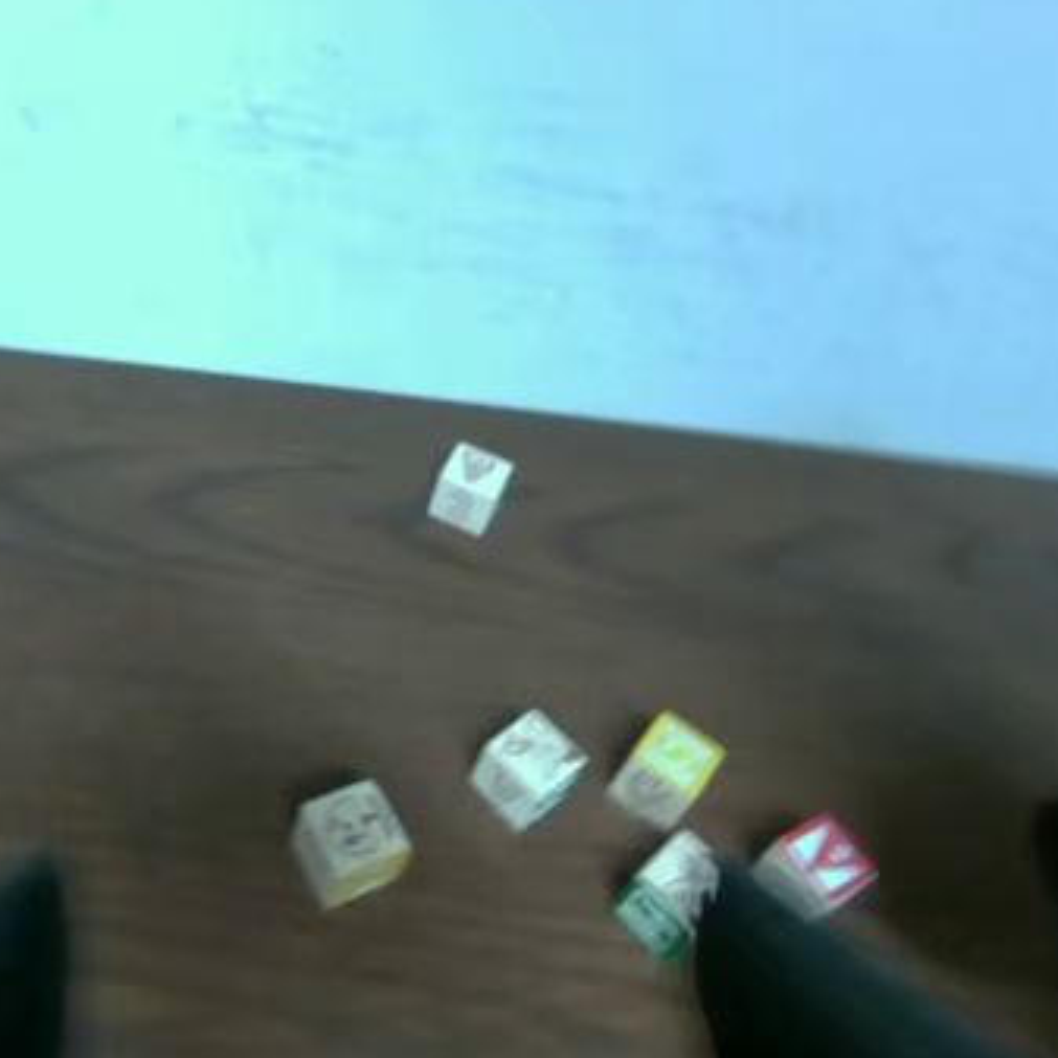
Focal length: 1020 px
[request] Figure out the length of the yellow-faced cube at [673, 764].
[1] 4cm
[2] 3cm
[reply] 1
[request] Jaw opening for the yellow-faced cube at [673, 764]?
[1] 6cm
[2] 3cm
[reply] 2
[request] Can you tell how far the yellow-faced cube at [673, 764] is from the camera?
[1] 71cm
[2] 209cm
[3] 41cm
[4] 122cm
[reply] 3
